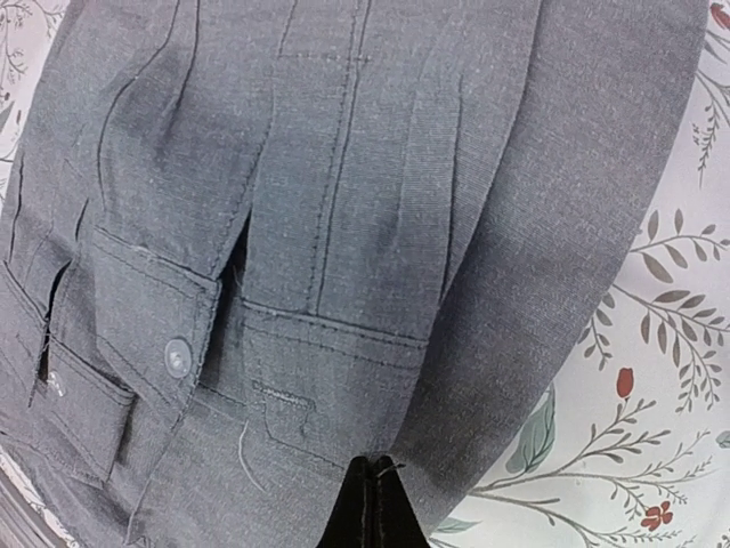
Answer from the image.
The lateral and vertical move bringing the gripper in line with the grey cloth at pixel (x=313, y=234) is 0.015 m left and 0.055 m up.
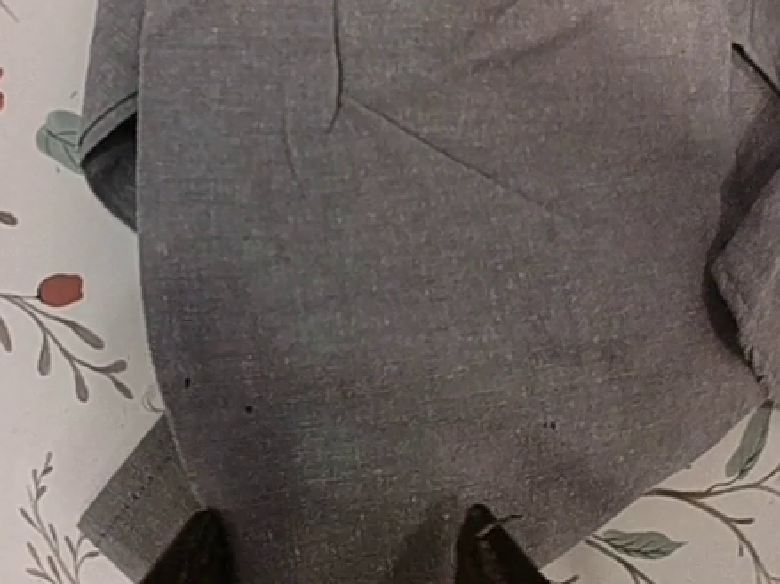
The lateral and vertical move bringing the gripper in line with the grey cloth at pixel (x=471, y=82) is 0.027 m right and 0.063 m up.
